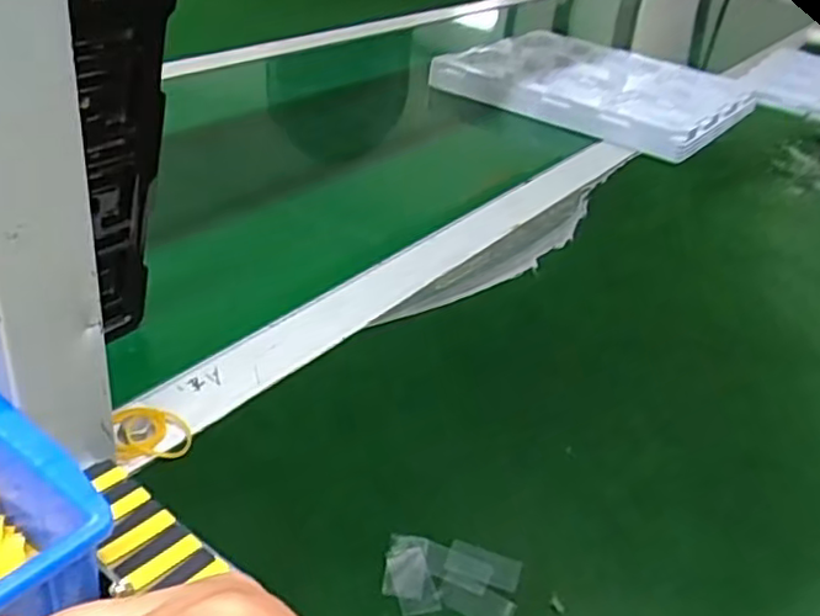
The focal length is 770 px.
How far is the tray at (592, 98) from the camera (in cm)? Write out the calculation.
Edges: (437, 56), (721, 135)
True size ≈ 34.8 cm
Size in the image = √((721 - 437)² + (135 - 56)²) = 295 px
Depth = focal length · true size / size in the image = 770 · 34.8 / 295 = 90.8 cm
